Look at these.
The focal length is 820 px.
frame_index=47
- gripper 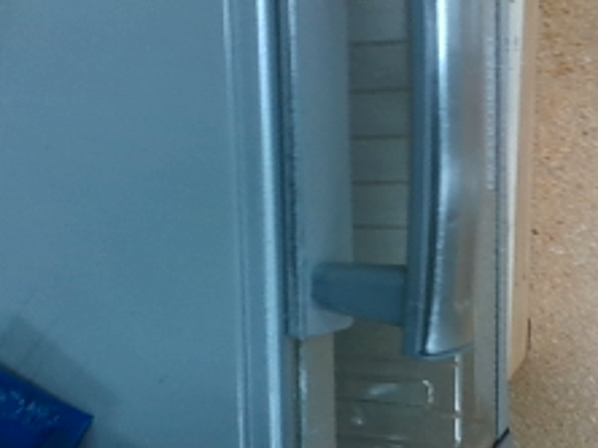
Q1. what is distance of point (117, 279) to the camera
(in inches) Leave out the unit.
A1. 9.6

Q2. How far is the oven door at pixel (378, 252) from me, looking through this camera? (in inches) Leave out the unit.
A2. 13.4

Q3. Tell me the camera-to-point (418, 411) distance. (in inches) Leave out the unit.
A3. 13.2

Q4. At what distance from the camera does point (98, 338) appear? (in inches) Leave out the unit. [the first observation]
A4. 9.7

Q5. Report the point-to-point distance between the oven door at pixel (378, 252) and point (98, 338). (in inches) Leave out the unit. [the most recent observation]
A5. 5.2

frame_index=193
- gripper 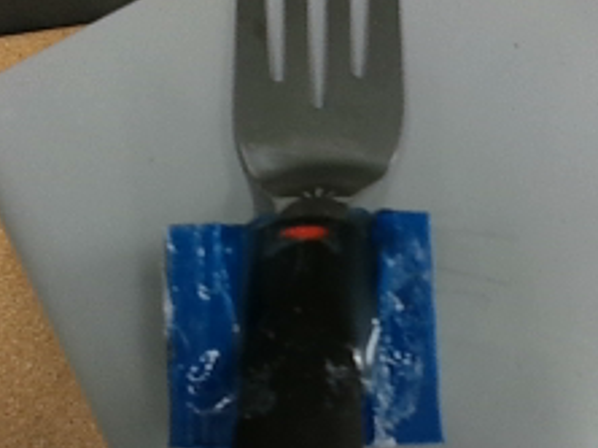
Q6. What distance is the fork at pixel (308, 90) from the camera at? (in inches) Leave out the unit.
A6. 8.1

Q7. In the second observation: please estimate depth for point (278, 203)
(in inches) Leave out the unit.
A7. 7.8

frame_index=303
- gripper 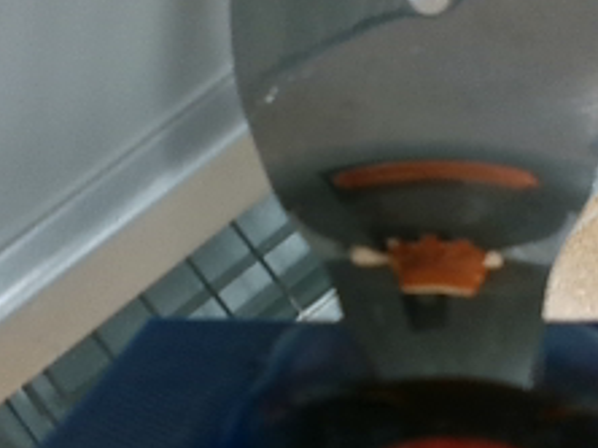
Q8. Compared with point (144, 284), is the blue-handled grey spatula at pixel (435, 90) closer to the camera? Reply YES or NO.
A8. YES

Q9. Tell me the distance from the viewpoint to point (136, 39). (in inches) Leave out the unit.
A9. 6.0

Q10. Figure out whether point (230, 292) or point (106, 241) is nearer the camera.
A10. point (106, 241)

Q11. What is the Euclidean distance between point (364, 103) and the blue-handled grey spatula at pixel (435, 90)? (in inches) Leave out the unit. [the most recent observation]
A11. 0.3

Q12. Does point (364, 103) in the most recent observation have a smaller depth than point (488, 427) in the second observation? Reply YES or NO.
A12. YES

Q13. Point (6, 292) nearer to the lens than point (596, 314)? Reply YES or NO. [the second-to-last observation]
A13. NO

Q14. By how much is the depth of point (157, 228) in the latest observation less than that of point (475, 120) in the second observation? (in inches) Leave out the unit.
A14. 1.8

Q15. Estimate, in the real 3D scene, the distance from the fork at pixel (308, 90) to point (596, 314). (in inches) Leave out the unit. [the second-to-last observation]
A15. 3.5

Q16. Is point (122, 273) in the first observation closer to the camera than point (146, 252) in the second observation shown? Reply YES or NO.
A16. NO

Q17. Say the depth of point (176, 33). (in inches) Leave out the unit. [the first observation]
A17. 9.0

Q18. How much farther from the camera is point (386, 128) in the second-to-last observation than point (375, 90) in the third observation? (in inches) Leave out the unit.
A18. 4.2

